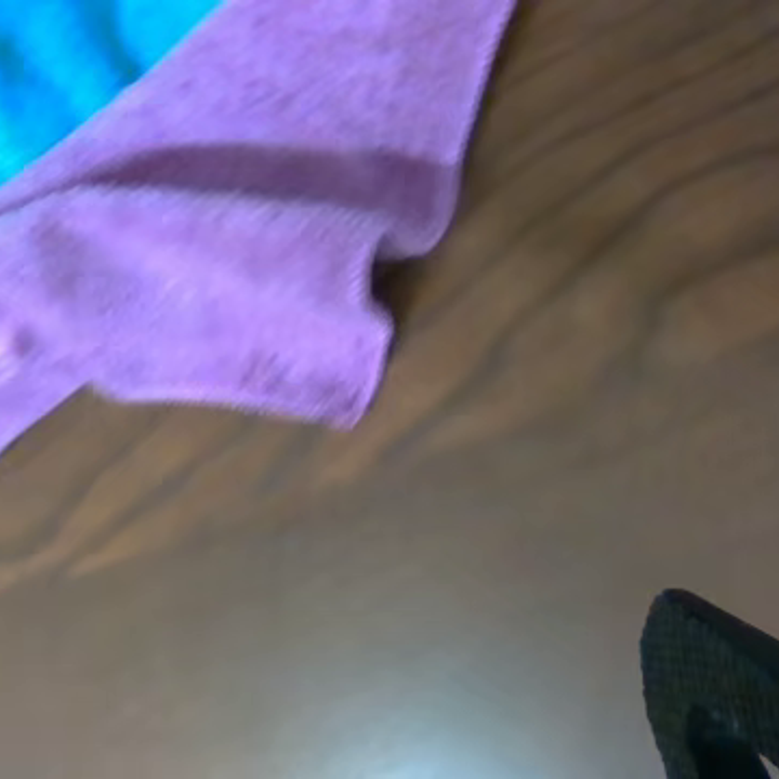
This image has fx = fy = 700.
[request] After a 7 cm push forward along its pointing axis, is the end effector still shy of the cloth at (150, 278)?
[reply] yes
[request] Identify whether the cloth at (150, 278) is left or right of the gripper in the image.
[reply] left
